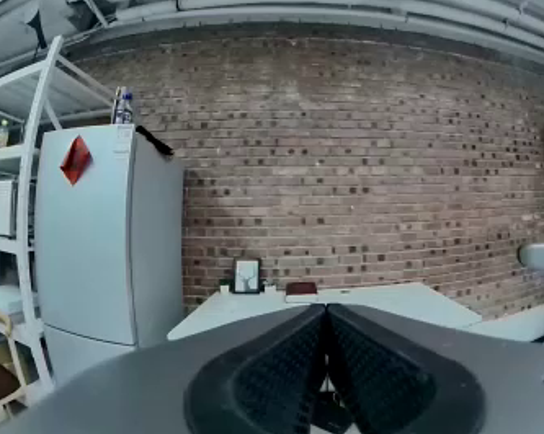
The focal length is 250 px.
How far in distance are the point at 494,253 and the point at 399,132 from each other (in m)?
1.161

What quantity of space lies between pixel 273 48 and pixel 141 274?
154.8 centimetres

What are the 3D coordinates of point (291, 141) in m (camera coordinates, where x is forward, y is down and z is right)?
(1.454, -0.461, 0.111)

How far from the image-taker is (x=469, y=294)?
54.12 inches

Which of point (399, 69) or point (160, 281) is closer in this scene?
point (160, 281)

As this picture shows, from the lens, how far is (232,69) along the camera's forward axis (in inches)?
58.49

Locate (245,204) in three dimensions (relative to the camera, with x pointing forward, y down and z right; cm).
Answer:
(147.4, -7.1, -15.5)

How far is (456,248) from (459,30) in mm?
1687

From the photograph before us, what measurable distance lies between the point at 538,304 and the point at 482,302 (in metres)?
0.732

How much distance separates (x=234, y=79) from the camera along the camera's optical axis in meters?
1.485

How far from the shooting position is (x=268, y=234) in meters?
1.465

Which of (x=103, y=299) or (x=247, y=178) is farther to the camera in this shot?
(x=247, y=178)

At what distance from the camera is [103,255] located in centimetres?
89.7

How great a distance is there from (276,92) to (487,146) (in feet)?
5.297

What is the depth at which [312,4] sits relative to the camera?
1260mm

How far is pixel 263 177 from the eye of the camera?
1466 millimetres

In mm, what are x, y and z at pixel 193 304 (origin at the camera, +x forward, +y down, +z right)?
(1502, 531, -483)

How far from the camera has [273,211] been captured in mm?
1463

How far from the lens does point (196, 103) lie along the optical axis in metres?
1.501

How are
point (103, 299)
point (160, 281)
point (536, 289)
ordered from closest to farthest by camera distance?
point (103, 299) → point (160, 281) → point (536, 289)

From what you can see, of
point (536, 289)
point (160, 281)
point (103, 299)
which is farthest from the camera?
point (536, 289)

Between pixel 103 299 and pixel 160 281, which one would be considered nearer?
pixel 103 299

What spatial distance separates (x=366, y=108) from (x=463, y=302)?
4.999 feet
